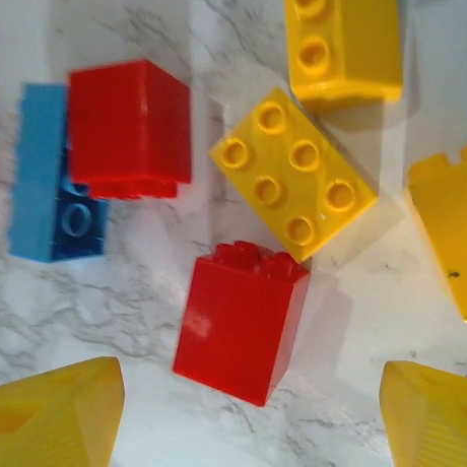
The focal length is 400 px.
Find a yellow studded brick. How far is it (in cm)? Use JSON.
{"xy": [292, 174], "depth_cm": 12.4}
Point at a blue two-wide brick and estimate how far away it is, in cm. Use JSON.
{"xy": [47, 198], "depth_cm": 14.0}
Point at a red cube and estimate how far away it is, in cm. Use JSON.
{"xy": [128, 127], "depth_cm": 12.9}
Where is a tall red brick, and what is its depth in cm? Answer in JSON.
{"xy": [241, 320], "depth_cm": 11.9}
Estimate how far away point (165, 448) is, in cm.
16.3
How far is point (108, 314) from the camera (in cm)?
17.1
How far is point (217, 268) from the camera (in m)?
0.121
